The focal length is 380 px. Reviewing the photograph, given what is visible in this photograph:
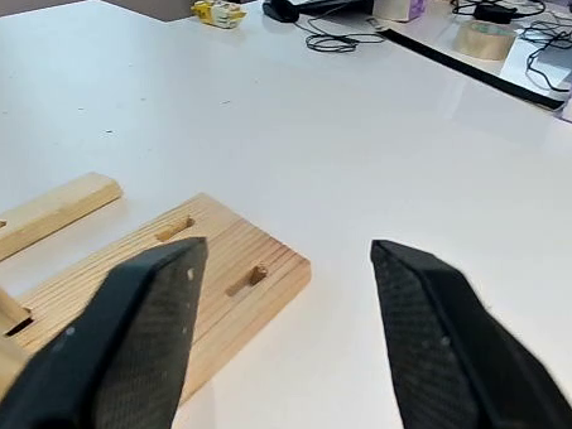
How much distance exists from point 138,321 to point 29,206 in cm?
33.4

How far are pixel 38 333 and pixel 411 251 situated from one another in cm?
24.9

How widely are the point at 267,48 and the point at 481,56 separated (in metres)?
0.418

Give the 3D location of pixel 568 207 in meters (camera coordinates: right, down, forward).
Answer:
(0.309, -0.008, 0.405)

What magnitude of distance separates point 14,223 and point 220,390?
0.714 ft

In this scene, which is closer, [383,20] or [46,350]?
[46,350]

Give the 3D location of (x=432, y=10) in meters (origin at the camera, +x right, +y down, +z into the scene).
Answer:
(0.376, -0.523, 0.979)

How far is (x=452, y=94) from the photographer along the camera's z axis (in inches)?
24.15

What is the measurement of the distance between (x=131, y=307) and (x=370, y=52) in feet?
2.508

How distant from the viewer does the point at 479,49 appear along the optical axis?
2.428ft

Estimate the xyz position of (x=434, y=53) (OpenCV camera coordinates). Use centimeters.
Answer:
(28.9, -31.2, 73.8)

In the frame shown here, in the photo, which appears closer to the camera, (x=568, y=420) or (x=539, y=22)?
(x=568, y=420)

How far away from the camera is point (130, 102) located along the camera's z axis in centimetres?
52.9

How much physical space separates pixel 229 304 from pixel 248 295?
0.015 metres

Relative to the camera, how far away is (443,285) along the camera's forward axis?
69 millimetres

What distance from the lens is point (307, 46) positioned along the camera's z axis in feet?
2.428

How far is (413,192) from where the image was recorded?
0.412m

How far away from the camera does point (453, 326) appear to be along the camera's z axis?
0.201ft

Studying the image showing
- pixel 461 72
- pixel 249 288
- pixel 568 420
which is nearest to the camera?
pixel 568 420

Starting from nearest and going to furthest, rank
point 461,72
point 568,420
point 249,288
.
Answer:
point 568,420 → point 249,288 → point 461,72

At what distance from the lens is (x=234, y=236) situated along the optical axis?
12.49 inches

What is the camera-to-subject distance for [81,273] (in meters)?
0.282

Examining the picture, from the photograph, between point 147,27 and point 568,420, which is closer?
point 568,420
